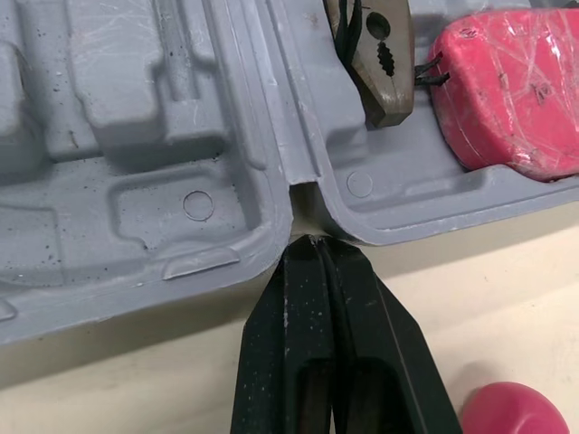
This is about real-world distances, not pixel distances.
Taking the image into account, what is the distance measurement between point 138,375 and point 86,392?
0.038 ft

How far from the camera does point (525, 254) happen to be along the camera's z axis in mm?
118

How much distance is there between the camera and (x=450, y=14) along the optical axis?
0.115m

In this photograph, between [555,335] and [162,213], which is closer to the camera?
[162,213]

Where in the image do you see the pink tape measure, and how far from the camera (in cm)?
(507, 90), 10.5 cm

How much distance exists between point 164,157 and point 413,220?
65mm

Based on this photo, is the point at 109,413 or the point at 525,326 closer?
the point at 109,413

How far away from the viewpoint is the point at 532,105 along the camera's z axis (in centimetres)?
10.5

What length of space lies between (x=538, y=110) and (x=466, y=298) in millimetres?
61

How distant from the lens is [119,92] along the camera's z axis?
0.265 ft

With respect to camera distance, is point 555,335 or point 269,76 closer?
point 269,76

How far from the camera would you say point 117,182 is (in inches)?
3.37

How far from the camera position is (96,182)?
8.4cm

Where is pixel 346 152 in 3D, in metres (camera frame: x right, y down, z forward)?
(0.016, -0.019, 0.100)

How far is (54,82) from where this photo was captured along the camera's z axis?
8.3cm

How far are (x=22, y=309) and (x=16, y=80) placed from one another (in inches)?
1.92

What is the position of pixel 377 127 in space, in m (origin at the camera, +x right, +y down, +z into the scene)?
(0.025, -0.027, 0.102)

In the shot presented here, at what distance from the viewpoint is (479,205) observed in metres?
0.098
